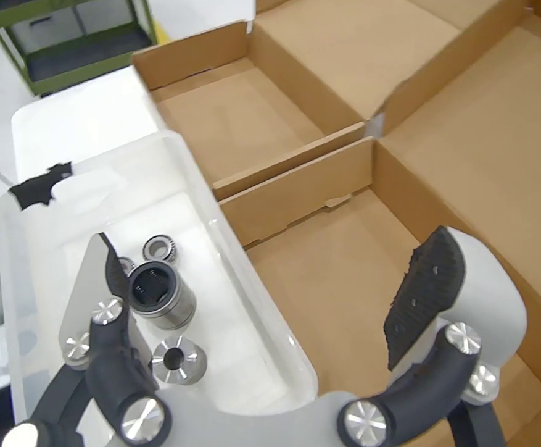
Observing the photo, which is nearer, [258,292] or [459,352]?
[459,352]

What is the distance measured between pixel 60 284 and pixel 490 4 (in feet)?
2.12

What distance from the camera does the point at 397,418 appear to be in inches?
2.39

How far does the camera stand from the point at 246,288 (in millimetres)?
247

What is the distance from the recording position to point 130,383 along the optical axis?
2.69 inches

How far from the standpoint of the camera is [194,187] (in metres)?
0.31

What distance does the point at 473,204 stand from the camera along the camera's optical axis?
0.28 m

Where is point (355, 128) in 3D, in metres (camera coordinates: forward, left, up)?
(0.354, -0.101, 0.116)

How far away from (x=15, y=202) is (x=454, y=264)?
1.234 ft

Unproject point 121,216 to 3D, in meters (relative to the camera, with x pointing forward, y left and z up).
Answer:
(0.378, 0.195, 0.010)

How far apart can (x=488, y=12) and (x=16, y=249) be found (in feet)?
1.67

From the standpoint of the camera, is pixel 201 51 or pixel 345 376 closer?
pixel 345 376

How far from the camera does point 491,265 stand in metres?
0.08

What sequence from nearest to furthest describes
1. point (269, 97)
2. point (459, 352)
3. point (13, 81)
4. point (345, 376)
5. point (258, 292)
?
point (459, 352) < point (258, 292) < point (345, 376) < point (269, 97) < point (13, 81)

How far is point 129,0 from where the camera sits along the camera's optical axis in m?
1.42

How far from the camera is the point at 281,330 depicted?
0.22 metres

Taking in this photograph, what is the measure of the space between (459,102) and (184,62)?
42.2cm

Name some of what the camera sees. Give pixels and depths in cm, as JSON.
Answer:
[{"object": "silver bushing", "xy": [178, 360], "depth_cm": 24.7}, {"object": "black-cored cylinder bearing", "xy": [161, 296], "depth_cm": 27.4}]
